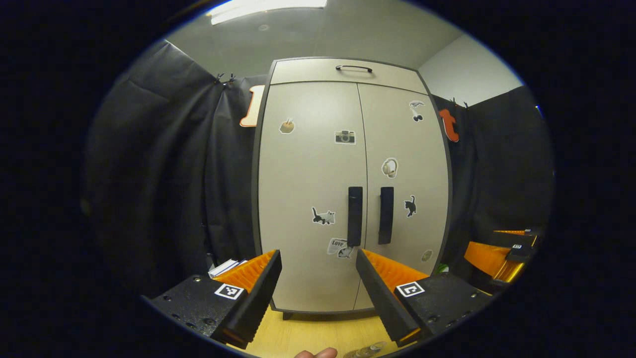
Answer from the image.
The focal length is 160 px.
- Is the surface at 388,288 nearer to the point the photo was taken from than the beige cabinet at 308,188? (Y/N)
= Y
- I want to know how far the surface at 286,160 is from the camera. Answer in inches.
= 14.0
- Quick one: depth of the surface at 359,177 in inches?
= 13.8
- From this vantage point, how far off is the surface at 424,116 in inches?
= 14.0
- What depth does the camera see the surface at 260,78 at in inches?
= 28.8
